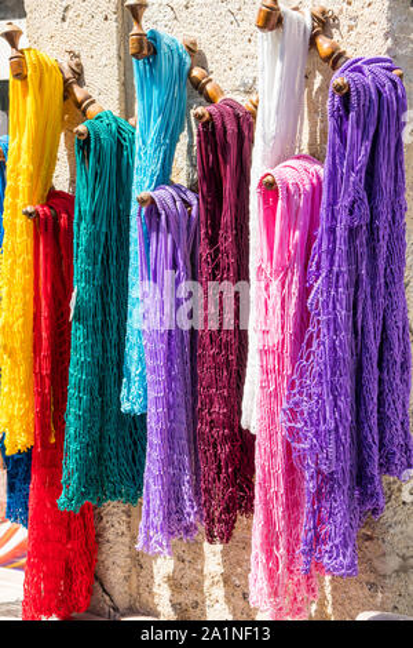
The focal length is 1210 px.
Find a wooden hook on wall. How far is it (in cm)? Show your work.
Pixel: (76, 88)
Endpoints: (68, 53), (91, 117)
Size in pixels = sqrt((91 - 68)**2 + (117 - 53)**2) = 68 px
Real size ~ 10.1 cm
Distance = focal length * real size / size in pixels = 1210 * 10.1 / 68 = 179.7 cm
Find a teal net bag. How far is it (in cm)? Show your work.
Pixel: (102, 324)
Endpoints: (99, 503), (105, 112)
Size in pixels = sqrt((105 - 99)**2 + (503 - 112)**2) = 391 px
Real size ~ 54.6 cm
Distance = focal length * real size / size in pixels = 1210 * 54.6 / 391 = 169.0 cm
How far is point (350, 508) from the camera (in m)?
1.498
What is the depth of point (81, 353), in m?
1.686
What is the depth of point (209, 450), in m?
1.600
